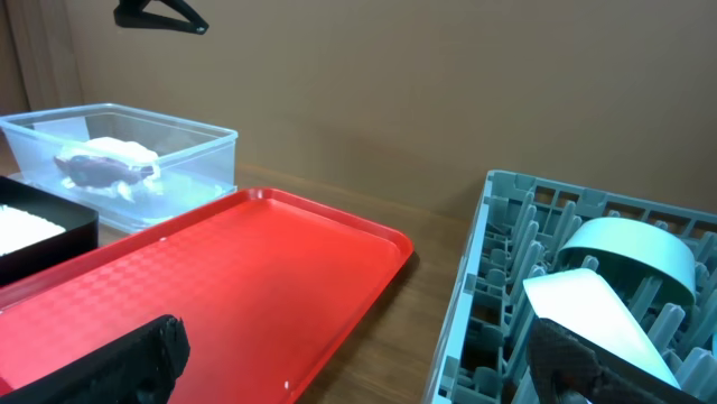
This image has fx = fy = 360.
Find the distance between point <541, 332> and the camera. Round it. About 0.09 m.
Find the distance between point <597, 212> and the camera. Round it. About 0.52 m.
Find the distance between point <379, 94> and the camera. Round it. About 0.61 m.
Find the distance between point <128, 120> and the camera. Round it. About 0.67 m.
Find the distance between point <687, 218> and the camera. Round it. About 0.48 m.
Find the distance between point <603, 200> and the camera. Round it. About 0.52 m.
